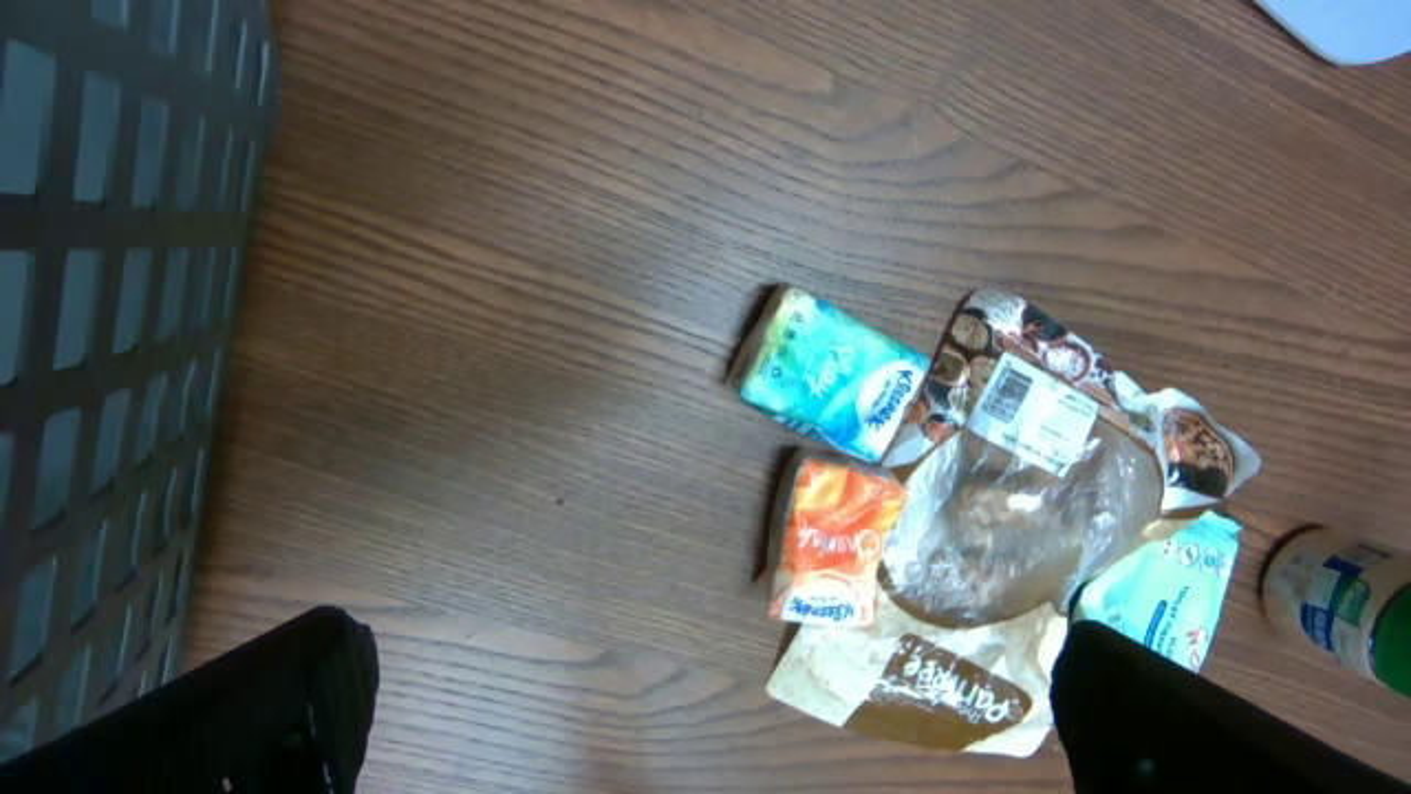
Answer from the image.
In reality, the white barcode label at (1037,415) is 4.8 centimeters wide.
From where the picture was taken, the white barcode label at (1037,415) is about 32.4 centimeters away.
